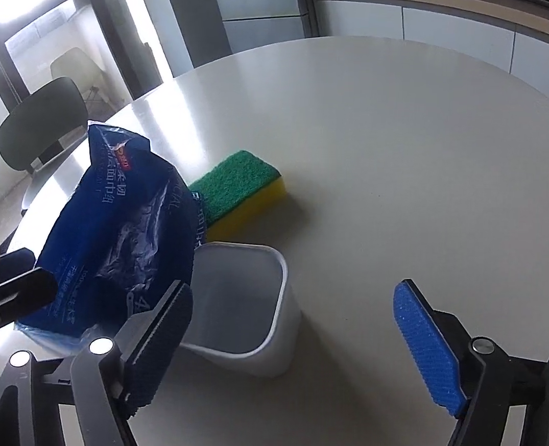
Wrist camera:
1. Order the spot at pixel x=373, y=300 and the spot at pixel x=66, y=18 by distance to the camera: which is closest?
spot at pixel x=373, y=300
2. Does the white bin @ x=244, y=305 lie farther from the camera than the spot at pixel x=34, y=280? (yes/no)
Yes
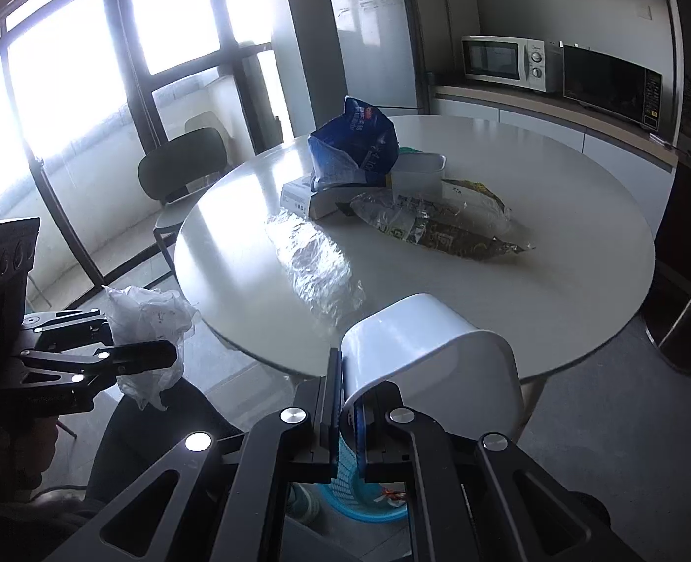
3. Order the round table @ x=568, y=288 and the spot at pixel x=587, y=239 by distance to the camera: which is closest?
round table @ x=568, y=288
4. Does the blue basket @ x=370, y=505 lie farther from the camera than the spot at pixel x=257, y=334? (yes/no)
Yes
